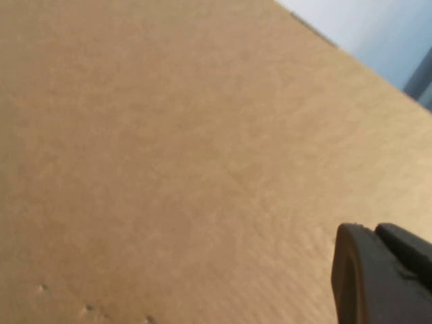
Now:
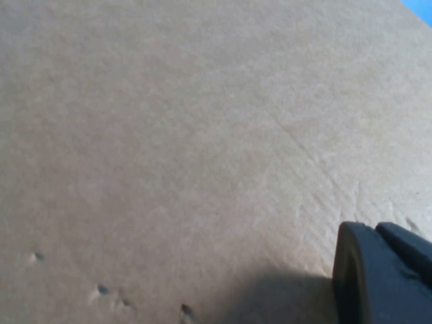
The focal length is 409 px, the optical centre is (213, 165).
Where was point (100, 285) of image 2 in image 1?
[87, 305]
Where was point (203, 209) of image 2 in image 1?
[164, 245]
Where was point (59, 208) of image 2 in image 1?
[57, 252]
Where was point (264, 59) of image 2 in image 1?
[217, 120]
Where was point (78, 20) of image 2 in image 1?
[70, 110]
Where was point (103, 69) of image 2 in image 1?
[89, 145]
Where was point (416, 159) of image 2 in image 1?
[345, 189]
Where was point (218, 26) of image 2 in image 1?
[180, 99]
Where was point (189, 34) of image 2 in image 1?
[156, 109]
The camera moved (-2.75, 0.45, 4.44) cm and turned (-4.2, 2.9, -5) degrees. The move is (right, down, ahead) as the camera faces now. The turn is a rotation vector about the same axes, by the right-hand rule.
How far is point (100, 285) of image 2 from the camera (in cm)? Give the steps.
Same point in image 1: (87, 305)
Lens distortion: small
Without the rotation = (87, 305) rotated by (4.2, -2.9, 5) degrees = (56, 262)
Shift in x = 56 - 100 = -44 px
Pixels from centre = 56 - 213 = -157 px
Depth = (focal length * move right - pixels from centre * move ahead) / shift = (409 * (-2.75) - (-157) * 4.44) / (-44) = (-1124.75 - (-697.08)) / (-44) = -427.67 / (-44) = 9.7 cm
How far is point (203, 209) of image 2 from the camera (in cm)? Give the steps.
Same point in image 1: (164, 245)
Lens distortion: small
Without the rotation = (164, 245) rotated by (4.2, -2.9, 5) degrees = (138, 209)
Shift in x = 138 - 203 = -65 px
Pixels from centre = 138 - 213 = -75 px
Depth = (focal length * move right - pixels from centre * move ahead) / shift = (409 * (-2.75) - (-75) * 4.44) / (-65) = (-1124.75 - (-333)) / (-65) = -791.75 / (-65) = 12.2 cm
